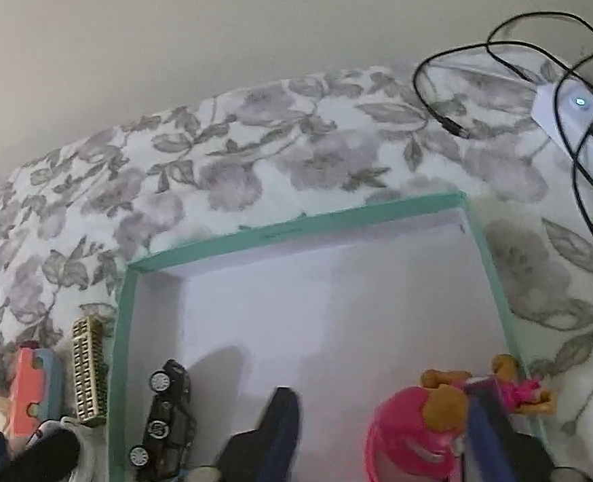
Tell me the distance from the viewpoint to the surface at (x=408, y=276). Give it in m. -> 0.250 m
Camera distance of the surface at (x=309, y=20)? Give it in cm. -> 39.8 cm
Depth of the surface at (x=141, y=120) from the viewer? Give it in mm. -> 454 mm
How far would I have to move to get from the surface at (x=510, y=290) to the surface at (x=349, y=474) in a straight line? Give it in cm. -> 14.5 cm
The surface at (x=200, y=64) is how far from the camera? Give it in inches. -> 17.2 in
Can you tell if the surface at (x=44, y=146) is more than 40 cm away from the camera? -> yes
